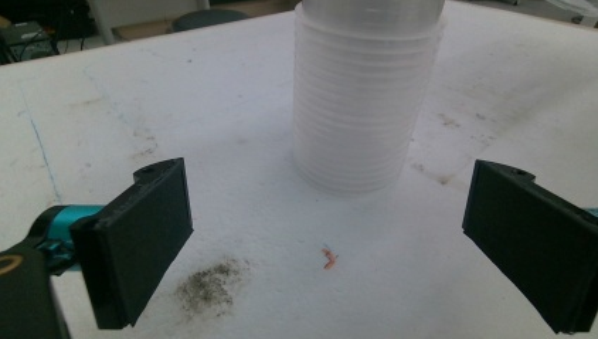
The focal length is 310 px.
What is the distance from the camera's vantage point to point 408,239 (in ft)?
0.51

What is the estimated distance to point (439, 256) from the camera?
0.482 ft

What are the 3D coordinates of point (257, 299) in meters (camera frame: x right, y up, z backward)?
(-0.018, -0.055, -0.129)

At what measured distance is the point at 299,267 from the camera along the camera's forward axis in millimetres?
141

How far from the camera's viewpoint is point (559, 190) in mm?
184

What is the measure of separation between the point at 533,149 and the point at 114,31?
73.99 inches

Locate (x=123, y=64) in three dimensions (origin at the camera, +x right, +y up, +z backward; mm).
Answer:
(-179, 108, -313)

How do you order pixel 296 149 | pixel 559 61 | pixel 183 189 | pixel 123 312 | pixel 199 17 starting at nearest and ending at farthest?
pixel 123 312
pixel 183 189
pixel 296 149
pixel 559 61
pixel 199 17

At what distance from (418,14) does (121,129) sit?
8.14 inches

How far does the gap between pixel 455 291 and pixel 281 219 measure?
0.09 metres

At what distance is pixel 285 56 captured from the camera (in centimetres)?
33.9

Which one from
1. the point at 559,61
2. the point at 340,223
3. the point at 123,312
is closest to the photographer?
the point at 123,312

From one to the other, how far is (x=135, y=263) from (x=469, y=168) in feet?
0.65

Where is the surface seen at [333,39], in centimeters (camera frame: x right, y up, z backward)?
(1.5, 5.5, -12.9)

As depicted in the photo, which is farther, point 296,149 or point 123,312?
point 296,149

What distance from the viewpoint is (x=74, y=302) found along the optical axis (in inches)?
4.63

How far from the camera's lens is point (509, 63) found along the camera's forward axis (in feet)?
1.12

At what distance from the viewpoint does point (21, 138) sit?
0.21m

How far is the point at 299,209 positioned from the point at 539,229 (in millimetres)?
111

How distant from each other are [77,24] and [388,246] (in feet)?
6.96

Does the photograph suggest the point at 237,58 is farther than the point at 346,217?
Yes

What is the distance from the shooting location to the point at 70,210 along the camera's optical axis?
0.07 m

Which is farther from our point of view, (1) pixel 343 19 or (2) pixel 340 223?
(2) pixel 340 223
